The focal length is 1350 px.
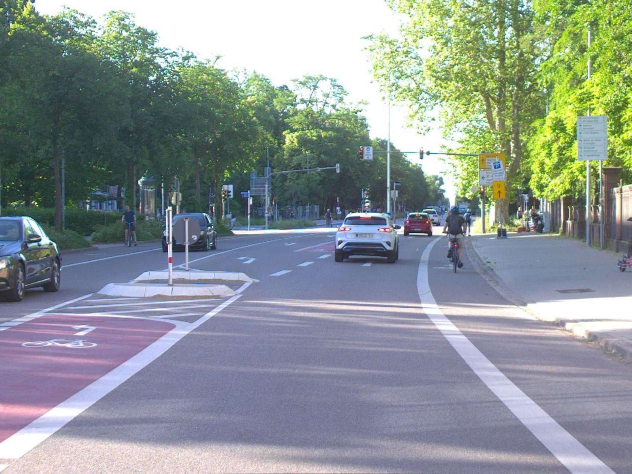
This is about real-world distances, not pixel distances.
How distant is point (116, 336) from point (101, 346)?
1.13m

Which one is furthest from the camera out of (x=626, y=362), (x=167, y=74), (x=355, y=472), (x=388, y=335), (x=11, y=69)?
(x=167, y=74)

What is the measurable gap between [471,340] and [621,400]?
4.96m

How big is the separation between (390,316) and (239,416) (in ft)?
31.5

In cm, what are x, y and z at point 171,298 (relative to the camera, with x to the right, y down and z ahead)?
(-240, 100, 2241)

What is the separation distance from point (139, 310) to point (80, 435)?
10.6m

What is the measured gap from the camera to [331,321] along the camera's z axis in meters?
18.0

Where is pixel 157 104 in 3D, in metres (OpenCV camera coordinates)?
(-7.79, -6.49, 66.56)

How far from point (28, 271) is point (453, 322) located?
297 inches

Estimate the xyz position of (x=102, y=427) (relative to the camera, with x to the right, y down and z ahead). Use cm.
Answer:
(-146, 129, 922)

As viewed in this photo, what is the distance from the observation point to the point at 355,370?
41.7 ft

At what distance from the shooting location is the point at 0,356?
13404mm

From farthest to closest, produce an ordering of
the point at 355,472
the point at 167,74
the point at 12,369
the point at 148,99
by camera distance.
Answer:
the point at 167,74, the point at 148,99, the point at 12,369, the point at 355,472

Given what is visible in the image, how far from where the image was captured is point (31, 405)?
10225 mm

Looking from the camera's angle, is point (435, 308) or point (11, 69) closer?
point (435, 308)

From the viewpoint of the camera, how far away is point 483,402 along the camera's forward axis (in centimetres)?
1063

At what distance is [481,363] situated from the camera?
529 inches

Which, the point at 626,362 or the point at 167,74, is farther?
the point at 167,74

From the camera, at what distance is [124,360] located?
1329 cm

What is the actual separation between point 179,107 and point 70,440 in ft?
191

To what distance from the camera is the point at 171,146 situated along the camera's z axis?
233 ft

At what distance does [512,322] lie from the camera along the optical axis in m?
18.3

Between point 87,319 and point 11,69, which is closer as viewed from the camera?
point 87,319
